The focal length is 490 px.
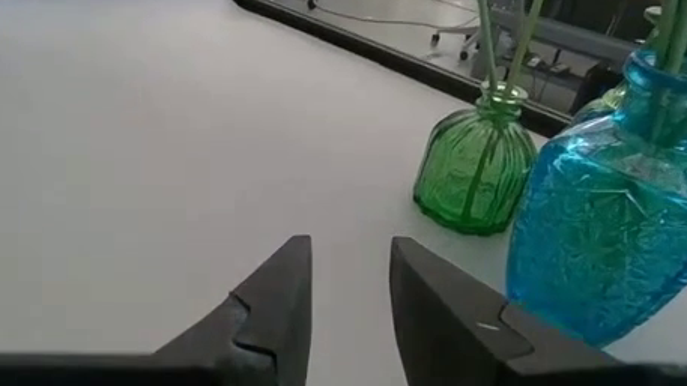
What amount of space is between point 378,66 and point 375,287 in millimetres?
329

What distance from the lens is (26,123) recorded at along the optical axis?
11.62 inches

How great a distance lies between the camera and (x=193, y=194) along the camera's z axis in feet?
0.892

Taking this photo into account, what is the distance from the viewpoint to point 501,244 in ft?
0.960

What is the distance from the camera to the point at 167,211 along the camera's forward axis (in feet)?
0.838

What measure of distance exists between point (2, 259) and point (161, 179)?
0.303ft

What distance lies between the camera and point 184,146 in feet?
1.017

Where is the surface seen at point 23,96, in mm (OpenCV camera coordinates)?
(-227, -68, 322)

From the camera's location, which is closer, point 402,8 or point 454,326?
point 454,326

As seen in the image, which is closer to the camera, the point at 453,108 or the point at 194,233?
the point at 194,233

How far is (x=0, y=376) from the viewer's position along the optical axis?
3.3cm

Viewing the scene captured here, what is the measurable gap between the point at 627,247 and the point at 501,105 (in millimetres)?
112

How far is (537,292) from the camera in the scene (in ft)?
0.749

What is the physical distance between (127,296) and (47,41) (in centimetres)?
32.0

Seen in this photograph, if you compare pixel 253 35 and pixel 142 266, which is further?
pixel 253 35

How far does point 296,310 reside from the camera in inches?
2.83

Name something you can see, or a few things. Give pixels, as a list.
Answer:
- taller blue cut-glass vase (620, 203)
- small green ribbed glass vase (474, 170)

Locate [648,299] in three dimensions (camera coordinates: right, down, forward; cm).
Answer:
(11.8, 4.1, 19.8)
